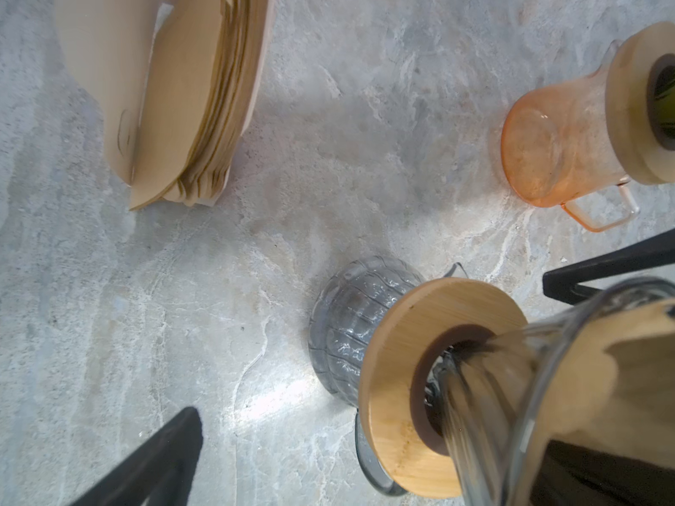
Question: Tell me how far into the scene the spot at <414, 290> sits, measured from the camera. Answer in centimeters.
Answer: 13.4 centimeters

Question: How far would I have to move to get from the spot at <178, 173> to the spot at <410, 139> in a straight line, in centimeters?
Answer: 18.5 centimeters

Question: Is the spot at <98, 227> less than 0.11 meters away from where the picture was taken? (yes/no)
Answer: no

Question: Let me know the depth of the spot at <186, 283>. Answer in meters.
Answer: 0.198 meters

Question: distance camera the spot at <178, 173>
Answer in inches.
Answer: 6.1 inches

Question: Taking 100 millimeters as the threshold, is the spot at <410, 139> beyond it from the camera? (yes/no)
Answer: yes

